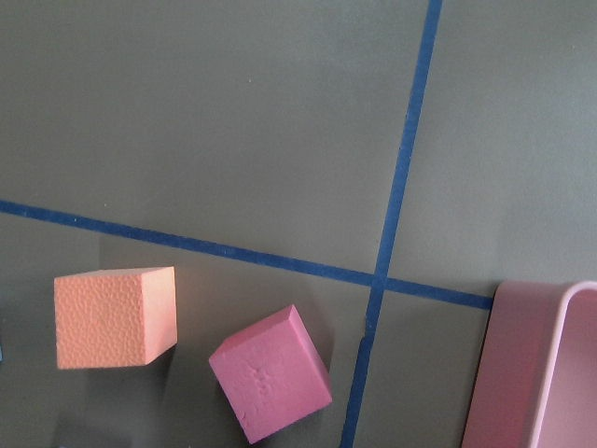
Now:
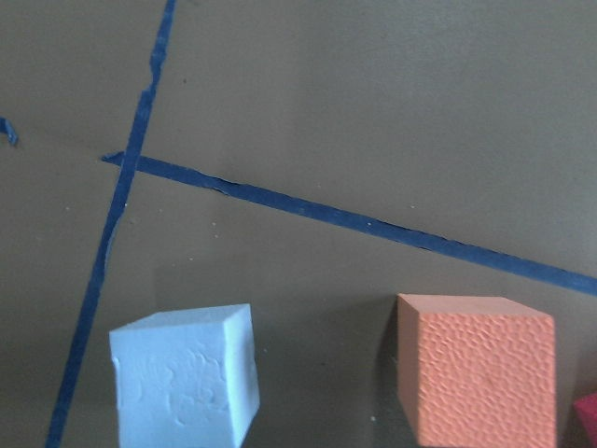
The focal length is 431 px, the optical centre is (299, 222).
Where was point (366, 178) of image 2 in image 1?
[71, 185]
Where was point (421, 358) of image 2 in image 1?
[56, 310]
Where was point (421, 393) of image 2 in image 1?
[57, 333]
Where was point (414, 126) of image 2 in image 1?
[104, 144]
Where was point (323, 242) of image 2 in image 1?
[42, 235]
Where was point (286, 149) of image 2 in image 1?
[13, 167]
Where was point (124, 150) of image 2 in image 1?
out of view
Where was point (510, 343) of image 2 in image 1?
[114, 294]
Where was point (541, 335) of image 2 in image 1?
[134, 287]
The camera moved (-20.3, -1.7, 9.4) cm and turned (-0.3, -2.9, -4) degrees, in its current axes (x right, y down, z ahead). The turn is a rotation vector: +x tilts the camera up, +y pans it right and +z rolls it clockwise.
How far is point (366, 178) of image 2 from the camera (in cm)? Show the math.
Match in image 1: (71, 185)
Lens distortion: small
Corrected for the turn = (71, 185) rotated by (0.3, 2.9, 4) degrees = (101, 169)
Shift in x = 101 − 366 = -265 px
Pixels from centre = 101 − 299 = -198 px
Depth = (focal length × move right − pixels from centre × move ahead) / shift = (431 × (-20.3) − (-198) × 9.4) / (-265) = (-8749.3 − (-1861.2)) / (-265) = -6888.1 / (-265) = 26.0 cm
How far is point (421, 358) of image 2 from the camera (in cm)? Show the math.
Match in image 1: (56, 310)
Lens distortion: small
Corrected for the turn = (56, 310) rotated by (0.3, 2.9, 4) degrees = (79, 289)
Shift in x = 79 − 421 = -342 px
Pixels from centre = 79 − 299 = -220 px
Depth = (focal length × move right − pixels from centre × move ahead) / shift = (431 × (-20.3) − (-220) × 9.4) / (-342) = (-8749.3 − (-2068)) / (-342) = -6681.3 / (-342) = 19.5 cm
